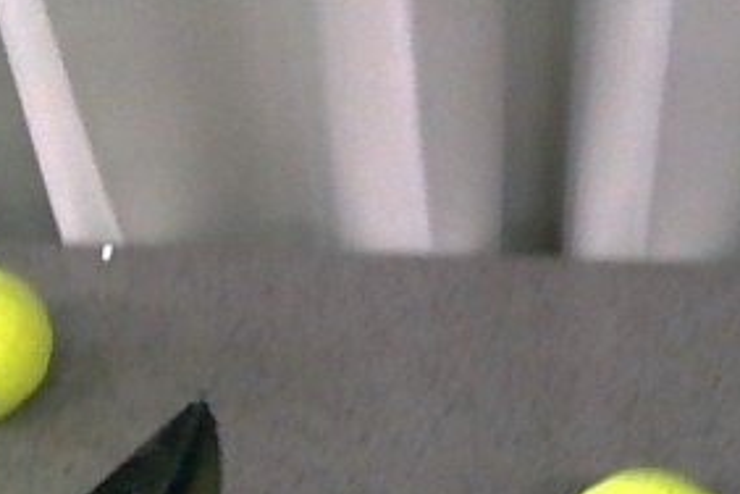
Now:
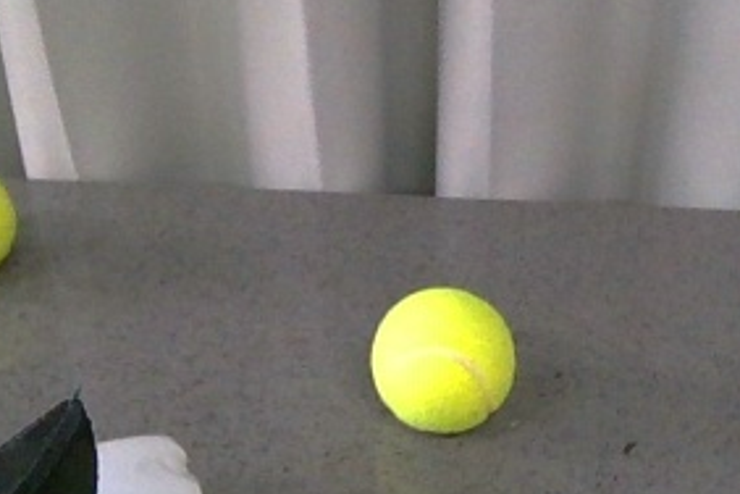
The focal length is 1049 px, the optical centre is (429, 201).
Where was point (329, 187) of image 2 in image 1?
[440, 248]
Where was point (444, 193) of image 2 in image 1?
[586, 253]
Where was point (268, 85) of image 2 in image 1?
[362, 130]
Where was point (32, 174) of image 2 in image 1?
[68, 236]
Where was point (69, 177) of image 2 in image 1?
[113, 240]
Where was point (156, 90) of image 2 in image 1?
[215, 133]
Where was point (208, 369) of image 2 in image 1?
out of view
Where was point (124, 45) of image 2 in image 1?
[174, 84]
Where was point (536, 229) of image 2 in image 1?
[711, 307]
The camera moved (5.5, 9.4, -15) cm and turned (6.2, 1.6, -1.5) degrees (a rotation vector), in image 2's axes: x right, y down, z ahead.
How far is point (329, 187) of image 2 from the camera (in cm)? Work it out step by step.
Same point in image 1: (440, 248)
Lens distortion: small
Corrected for the turn = (440, 248) rotated by (-6.2, -1.6, 1.5) degrees = (408, 363)
Parallax in y = 363 − 187 = 176 px
Pixels from centre = 363 − 201 = 162 px
Depth = (focal length × move down − pixels from centre × move ahead) ÷ parallax = (1049 × 9.4 − 162 × (-15)) ÷ 176 = (9860.6 − (-2430)) ÷ 176 = 12290.6 ÷ 176 = 69.8 cm
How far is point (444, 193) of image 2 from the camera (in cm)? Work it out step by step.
Same point in image 1: (586, 253)
Lens distortion: small
Corrected for the turn = (586, 253) rotated by (-6.2, -1.6, 1.5) degrees = (555, 371)
Parallax in y = 371 − 193 = 178 px
Pixels from centre = 371 − 201 = 170 px
Depth = (focal length × move down − pixels from centre × move ahead) ÷ parallax = (1049 × 9.4 − 170 × (-15)) ÷ 178 = (9860.6 − (-2550)) ÷ 178 = 12410.6 ÷ 178 = 69.7 cm
